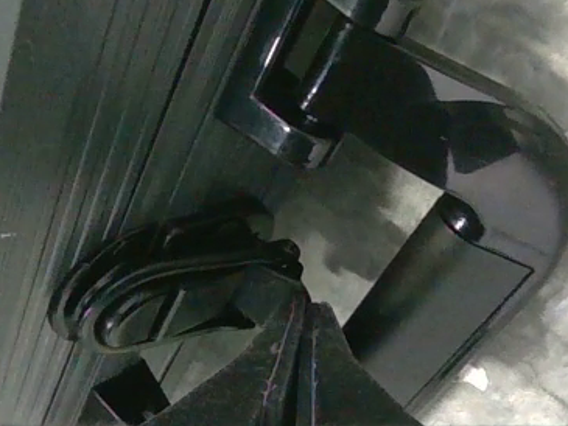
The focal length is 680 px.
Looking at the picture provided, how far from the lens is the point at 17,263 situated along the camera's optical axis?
11.1 cm

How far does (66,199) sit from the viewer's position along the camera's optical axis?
0.106m

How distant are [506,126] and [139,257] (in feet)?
0.230

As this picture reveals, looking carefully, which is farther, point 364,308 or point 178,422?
point 364,308

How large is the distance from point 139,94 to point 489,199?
6.0cm

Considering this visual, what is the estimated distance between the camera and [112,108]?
98mm

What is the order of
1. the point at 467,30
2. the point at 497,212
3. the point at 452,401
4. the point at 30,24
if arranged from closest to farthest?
1. the point at 30,24
2. the point at 497,212
3. the point at 467,30
4. the point at 452,401

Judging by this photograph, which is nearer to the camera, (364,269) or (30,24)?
(30,24)

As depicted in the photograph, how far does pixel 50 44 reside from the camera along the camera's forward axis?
83mm

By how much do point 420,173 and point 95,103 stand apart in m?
0.052

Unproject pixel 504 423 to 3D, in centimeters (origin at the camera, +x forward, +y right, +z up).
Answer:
(15.1, 5.1, -4.9)

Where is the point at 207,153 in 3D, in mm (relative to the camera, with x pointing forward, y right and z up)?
(123, -13, 11)

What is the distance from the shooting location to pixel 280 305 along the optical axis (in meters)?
0.140

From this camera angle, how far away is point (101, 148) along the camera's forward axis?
0.103 metres

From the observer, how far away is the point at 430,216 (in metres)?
0.128

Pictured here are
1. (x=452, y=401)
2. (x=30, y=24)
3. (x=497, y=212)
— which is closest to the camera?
(x=30, y=24)

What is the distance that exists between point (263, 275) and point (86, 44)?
0.072 m

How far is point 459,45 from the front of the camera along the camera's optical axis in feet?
0.456

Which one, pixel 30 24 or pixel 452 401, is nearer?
pixel 30 24

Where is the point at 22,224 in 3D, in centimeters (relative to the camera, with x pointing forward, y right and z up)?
(10.4, -3.9, -0.2)

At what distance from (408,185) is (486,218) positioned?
39mm

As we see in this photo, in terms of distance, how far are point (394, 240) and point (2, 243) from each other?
89 mm

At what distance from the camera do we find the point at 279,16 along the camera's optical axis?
10.1cm
